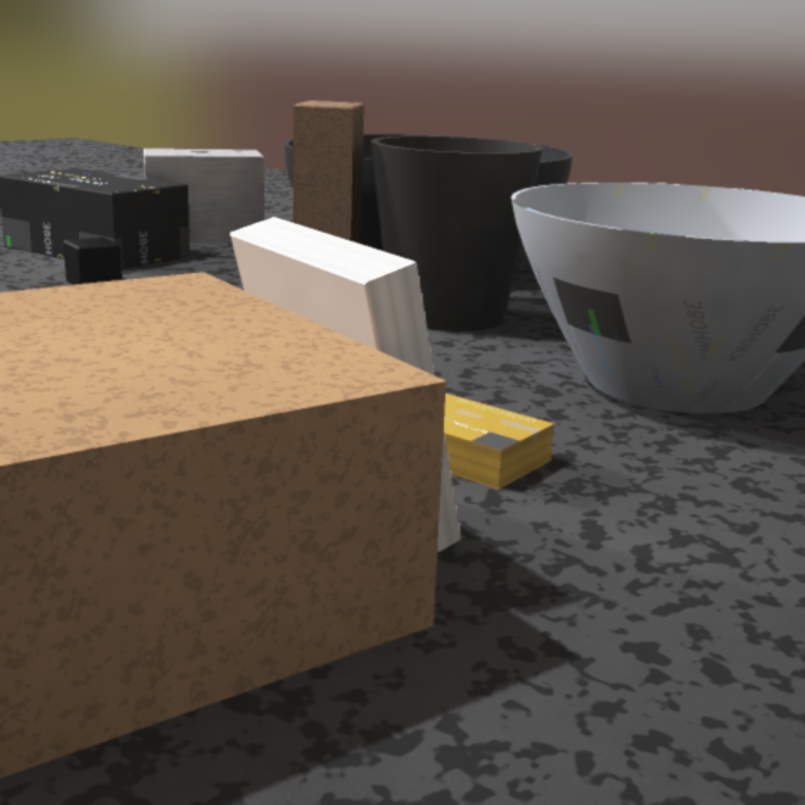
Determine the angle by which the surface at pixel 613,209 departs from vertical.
21 deg
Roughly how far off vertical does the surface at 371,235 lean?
43 deg
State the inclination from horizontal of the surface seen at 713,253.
74 deg
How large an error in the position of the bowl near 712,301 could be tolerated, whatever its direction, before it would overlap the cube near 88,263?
21.7 centimeters
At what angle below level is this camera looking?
19 deg
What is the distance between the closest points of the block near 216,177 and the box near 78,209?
0.9 centimeters
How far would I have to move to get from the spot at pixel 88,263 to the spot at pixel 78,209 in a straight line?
6.6 centimeters
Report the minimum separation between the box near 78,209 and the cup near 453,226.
15.1 centimeters
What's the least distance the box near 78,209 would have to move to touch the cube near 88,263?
1.7 centimeters
